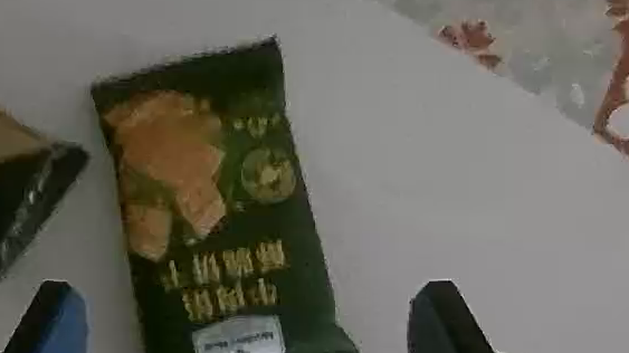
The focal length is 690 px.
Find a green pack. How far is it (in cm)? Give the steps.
Pixel: (221, 212)
Endpoints: (124, 239), (310, 204)
Span in the image = √((310 - 124)² + (239 - 204)²) = 189 px
Actual span ≈ 4.6 cm
Distance = focal length × actual span / span in the image = 690 × 4.6 / 189 = 16.8 cm
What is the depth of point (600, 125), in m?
0.19
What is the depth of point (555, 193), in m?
0.18
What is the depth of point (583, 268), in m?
0.17
